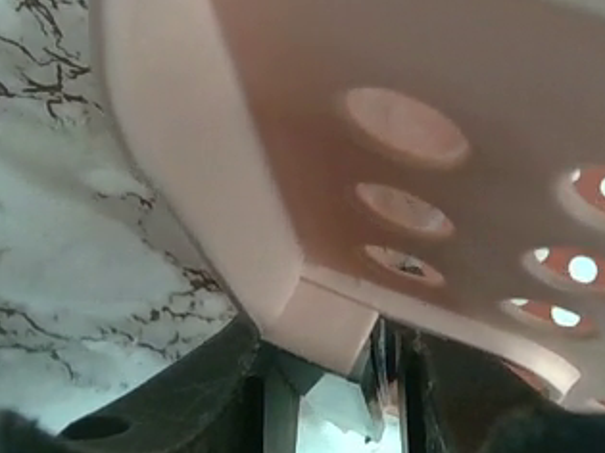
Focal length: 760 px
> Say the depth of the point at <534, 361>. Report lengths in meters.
0.102 m
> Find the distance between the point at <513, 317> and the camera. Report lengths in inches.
3.7 in
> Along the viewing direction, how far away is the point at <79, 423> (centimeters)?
8.1 cm
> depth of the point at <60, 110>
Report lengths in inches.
6.3 in
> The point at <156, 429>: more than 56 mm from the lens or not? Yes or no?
yes
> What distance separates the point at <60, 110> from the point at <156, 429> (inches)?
4.0 in
